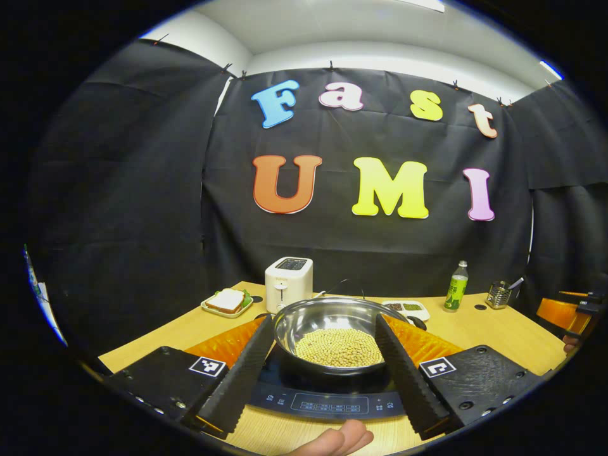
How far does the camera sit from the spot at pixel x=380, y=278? approx. 79.2 centimetres
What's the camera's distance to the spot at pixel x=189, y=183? approx. 79.1 centimetres
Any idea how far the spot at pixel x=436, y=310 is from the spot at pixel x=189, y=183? approx. 114.0 centimetres
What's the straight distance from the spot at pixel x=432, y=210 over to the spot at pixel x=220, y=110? approx. 123.2 centimetres
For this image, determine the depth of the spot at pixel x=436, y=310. approx. 52.2 centimetres
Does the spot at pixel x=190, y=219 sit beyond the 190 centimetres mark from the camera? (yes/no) no
